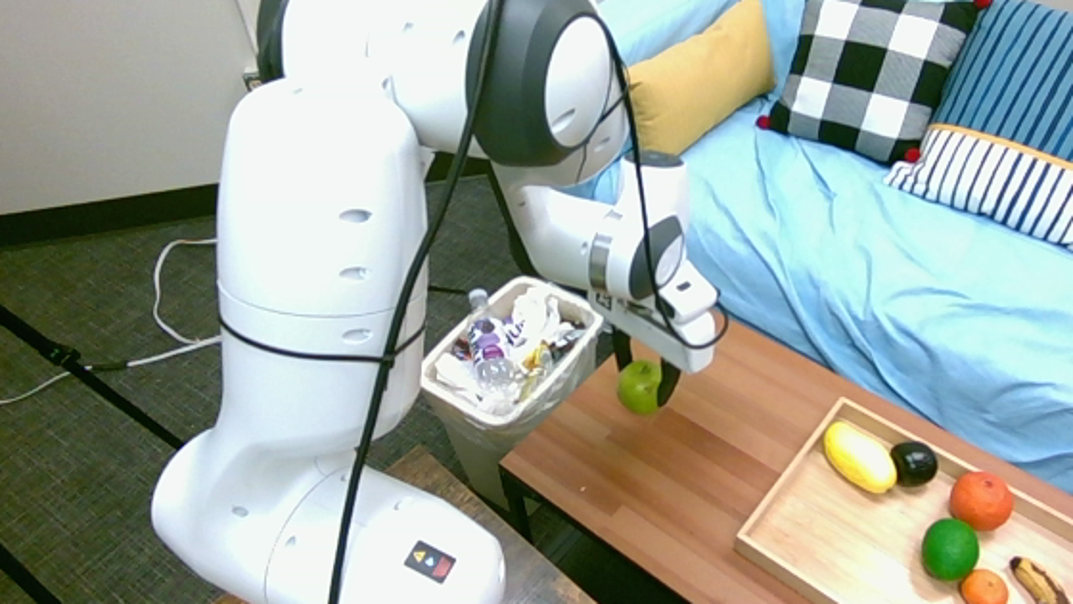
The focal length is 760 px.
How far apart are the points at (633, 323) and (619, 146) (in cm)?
41.0
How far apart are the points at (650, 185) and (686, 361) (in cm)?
23.0
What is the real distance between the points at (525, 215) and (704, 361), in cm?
30.1
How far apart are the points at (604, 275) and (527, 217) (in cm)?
10.1
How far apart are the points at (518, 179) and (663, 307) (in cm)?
28.4
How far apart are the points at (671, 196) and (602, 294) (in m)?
0.224
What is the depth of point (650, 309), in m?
0.935
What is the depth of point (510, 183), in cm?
69.3
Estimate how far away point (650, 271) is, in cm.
78.1
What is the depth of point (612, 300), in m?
0.997
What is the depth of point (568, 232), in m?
0.795
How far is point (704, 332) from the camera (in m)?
0.903
